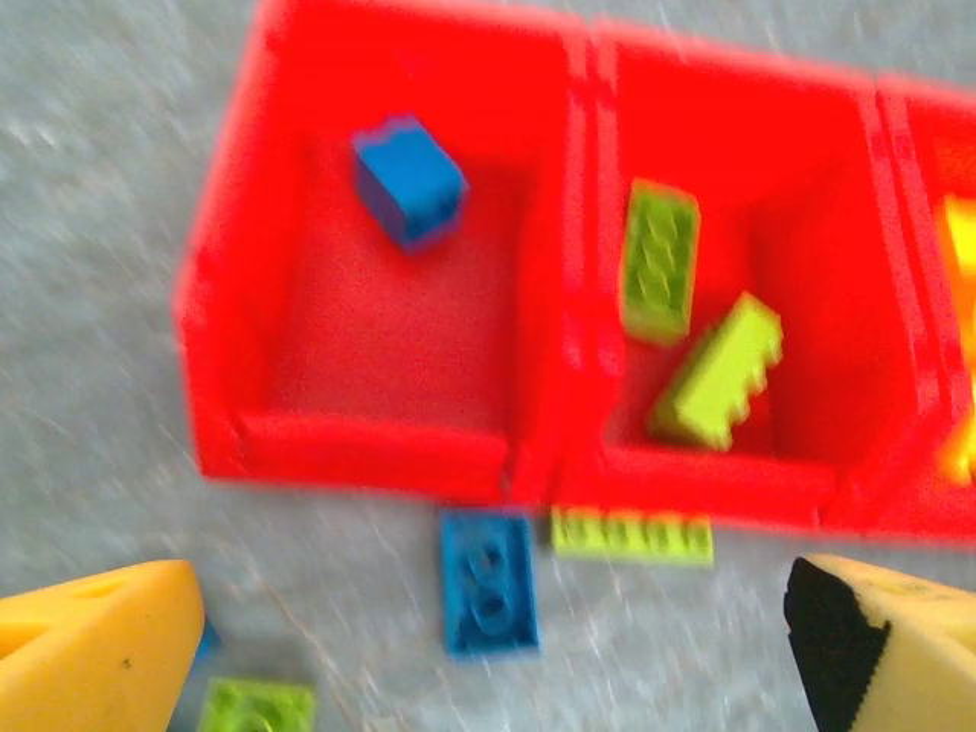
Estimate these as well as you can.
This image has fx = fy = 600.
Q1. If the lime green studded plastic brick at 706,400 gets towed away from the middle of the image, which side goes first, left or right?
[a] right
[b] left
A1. a

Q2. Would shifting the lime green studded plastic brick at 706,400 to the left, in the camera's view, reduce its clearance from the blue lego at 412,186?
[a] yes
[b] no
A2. a

